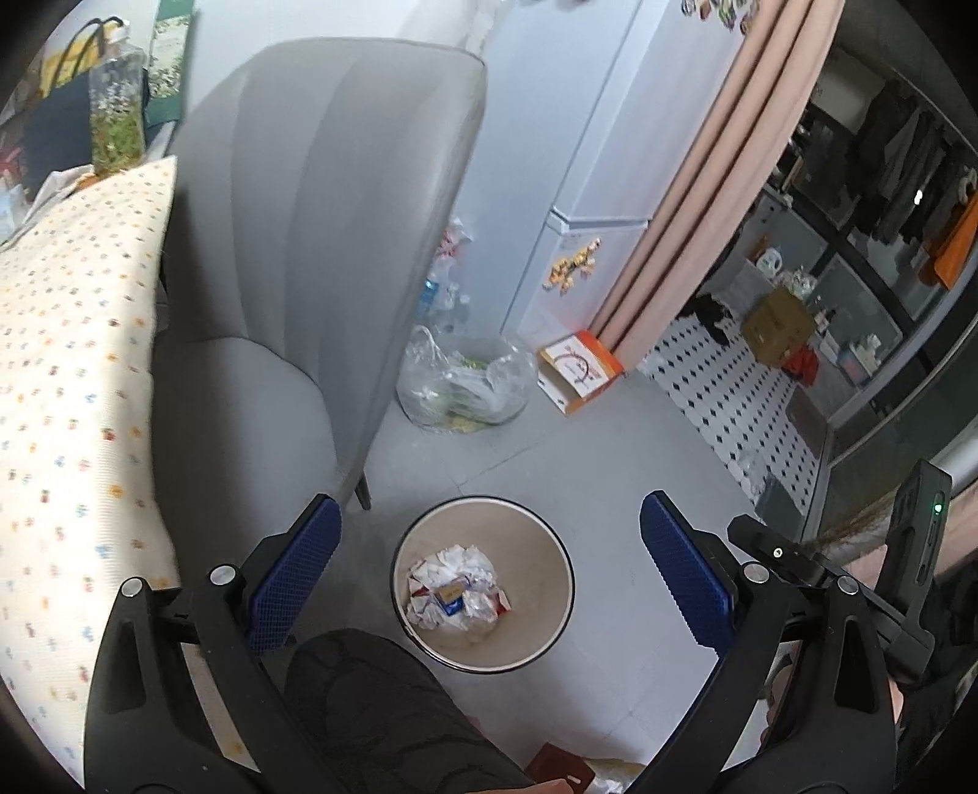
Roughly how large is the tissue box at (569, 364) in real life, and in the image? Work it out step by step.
Real span ~ 22.4 cm
Edge pixels: (551, 344), (598, 395)
Span in pixels = sqrt((598 - 551)**2 + (395 - 344)**2) = 69 px
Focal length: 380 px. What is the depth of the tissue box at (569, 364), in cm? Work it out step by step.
Distance = focal length * real span / span in pixels = 380 * 22.4 / 69 = 123.4 cm
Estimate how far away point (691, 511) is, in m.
1.10
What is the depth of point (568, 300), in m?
1.06
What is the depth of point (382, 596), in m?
0.73
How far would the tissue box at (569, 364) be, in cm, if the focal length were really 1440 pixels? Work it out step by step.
Distance = focal length * real span / span in pixels = 1440 * 22.4 / 69 = 467.5 cm
